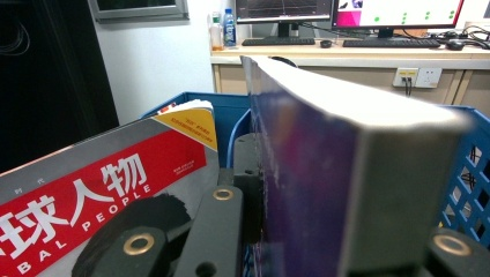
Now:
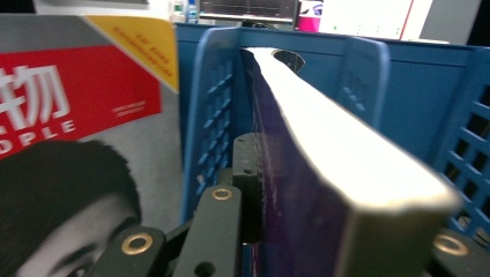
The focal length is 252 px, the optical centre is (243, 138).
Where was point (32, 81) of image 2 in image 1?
[126, 166]
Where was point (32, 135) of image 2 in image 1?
[127, 199]
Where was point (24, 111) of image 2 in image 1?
[123, 185]
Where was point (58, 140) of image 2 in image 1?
[142, 198]
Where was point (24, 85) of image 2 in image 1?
[122, 170]
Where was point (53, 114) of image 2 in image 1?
[138, 183]
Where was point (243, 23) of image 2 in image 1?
[279, 25]
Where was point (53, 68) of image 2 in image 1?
[136, 155]
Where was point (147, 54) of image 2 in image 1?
[194, 130]
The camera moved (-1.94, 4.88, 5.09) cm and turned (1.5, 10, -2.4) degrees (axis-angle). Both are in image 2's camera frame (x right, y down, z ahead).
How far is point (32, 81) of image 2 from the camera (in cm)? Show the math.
In image 1: (126, 166)
Lens distortion: small
With the camera's turn undone = (126, 166) rotated by (-1.5, -10, 2.4) degrees = (65, 170)
Disparity in y = 170 - 81 = 89 px
Pixels from centre = 170 - 138 = 32 px
Depth = (focal length · move down - pixels from centre · move ahead) / disparity = (252 · 4.88 - 32 · 5.09) / 89 = (1229.76 - 162.88) / 89 = 1066.88 / 89 = 12.0 cm
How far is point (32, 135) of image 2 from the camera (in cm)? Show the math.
In image 1: (127, 199)
Lens distortion: small
With the camera's turn undone = (127, 199) rotated by (-1.5, -10, 2.4) degrees = (64, 206)
Disparity in y = 206 - 135 = 71 px
Pixels from centre = 206 - 138 = 68 px
Depth = (focal length · move down - pixels from centre · move ahead) / disparity = (252 · 4.88 - 68 · 5.09) / 71 = (1229.76 - 346.12) / 71 = 883.64 / 71 = 12.4 cm
